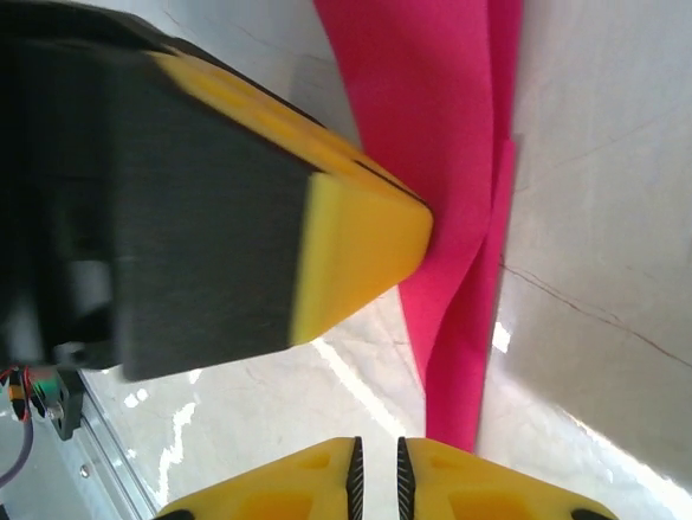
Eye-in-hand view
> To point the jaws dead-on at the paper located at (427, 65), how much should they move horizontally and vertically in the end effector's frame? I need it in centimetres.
Right by 1 cm and up by 7 cm
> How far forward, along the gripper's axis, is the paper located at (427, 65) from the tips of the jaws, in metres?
Roughly 0.05 m
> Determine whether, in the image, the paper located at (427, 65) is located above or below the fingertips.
Above
